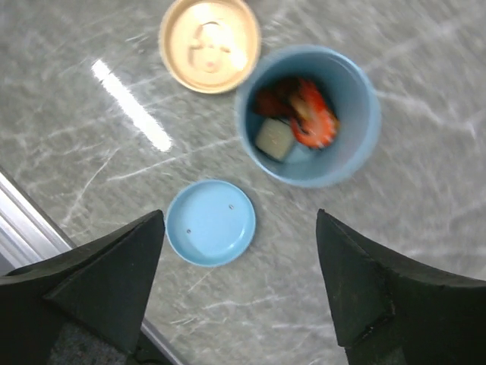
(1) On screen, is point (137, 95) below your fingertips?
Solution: no
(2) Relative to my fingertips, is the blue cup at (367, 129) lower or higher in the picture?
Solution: higher
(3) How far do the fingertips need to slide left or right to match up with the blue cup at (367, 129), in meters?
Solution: right by 0.098 meters
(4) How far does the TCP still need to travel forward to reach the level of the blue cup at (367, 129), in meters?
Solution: 0.099 meters
